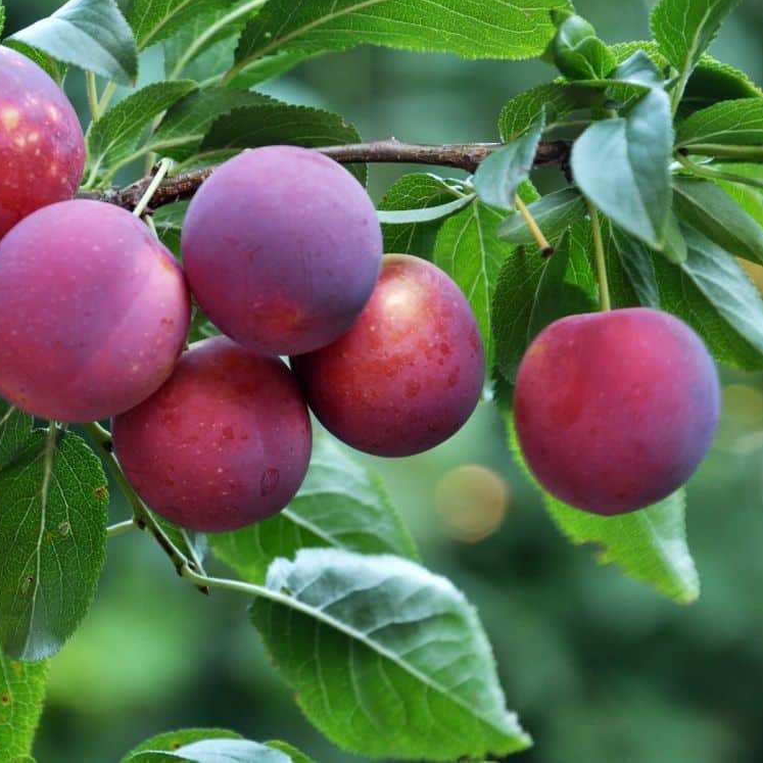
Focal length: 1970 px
Q: In this image, which is closer: the green leaf @ (46,546) or the plum @ (80,314)?
A: plum
